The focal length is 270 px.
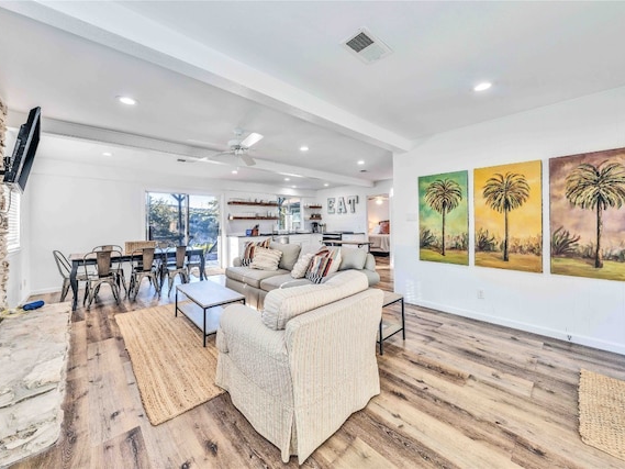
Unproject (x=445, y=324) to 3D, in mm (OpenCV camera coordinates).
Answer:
(1664, 1137, 3496)

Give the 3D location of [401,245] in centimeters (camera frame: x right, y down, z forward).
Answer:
(141, 18, 439)

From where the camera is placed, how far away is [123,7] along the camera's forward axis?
5.11 ft

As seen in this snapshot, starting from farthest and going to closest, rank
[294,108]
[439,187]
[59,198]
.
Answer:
[59,198], [439,187], [294,108]

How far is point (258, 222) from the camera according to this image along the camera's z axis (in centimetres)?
858

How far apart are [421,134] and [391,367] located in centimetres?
313

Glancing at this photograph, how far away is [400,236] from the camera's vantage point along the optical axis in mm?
4383

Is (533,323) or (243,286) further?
(243,286)

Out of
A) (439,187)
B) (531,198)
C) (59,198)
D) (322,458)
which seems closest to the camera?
(322,458)

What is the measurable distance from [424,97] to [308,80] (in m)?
1.25

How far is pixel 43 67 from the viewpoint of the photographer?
207 cm

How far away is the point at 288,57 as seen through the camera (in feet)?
6.79

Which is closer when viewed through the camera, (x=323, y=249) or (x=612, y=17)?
(x=612, y=17)

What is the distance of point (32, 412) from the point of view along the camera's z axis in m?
1.54

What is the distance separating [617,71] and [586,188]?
1.05m

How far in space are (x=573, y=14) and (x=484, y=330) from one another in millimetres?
3011

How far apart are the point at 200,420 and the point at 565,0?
137 inches

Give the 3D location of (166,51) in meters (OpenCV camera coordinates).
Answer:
(-0.96, -1.20, 1.72)

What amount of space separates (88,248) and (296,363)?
19.6ft

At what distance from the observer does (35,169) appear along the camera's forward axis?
15.6ft

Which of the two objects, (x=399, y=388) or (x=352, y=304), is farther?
(x=399, y=388)

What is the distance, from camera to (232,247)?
24.3ft

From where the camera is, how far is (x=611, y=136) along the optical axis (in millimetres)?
2823
